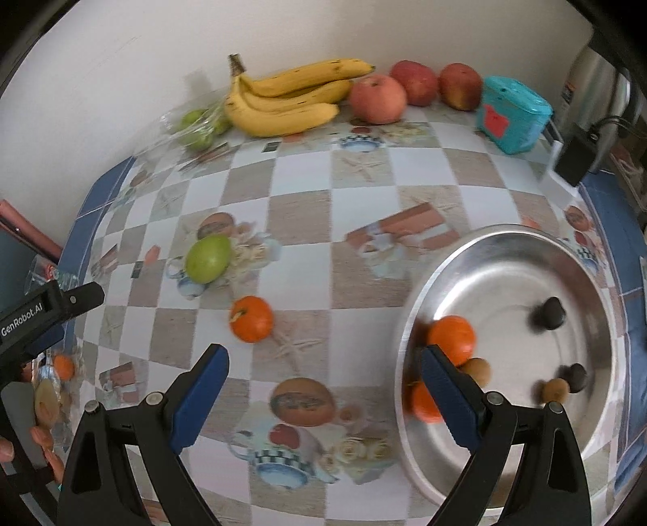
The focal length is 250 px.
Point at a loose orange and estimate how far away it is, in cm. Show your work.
Location: (250, 319)
Edge pixels: (240, 298), (261, 340)
Size in pixels = sqrt((261 - 240)**2 + (340 - 298)**2) = 47 px
True size ~ 3.6 cm
Distance = focal length * true size / size in pixels = 250 * 3.6 / 47 = 19.1 cm
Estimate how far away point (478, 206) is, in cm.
20.6
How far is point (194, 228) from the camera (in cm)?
26.7
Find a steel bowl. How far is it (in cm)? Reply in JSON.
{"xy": [408, 323], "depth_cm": 15.4}
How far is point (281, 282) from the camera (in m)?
0.219
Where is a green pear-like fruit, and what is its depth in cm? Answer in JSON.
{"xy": [207, 258], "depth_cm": 20.9}
